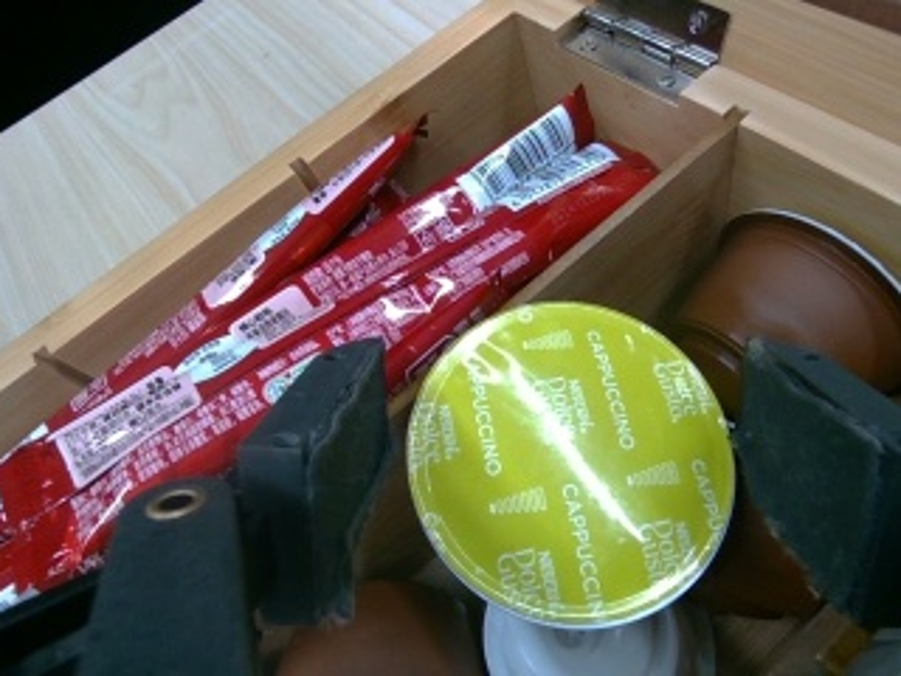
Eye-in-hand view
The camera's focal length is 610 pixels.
If a strip of tape covers one side edge of the picture far enough to hide the yellow-green cappuccino capsule at (567, 457) but not the brown capsule at (801, 288), which edge is it on: left or right?
a) right b) left
=> b
If the picture were rotated 90 degrees to the right, would the brown capsule at (801, 288) sit above or below the yellow-green cappuccino capsule at (567, 457)?
a) above b) below
=> b
Discarding the one that sits higher in the picture, which of the yellow-green cappuccino capsule at (567, 457) or the brown capsule at (801, 288) is kept?
a) the yellow-green cappuccino capsule b) the brown capsule
=> a
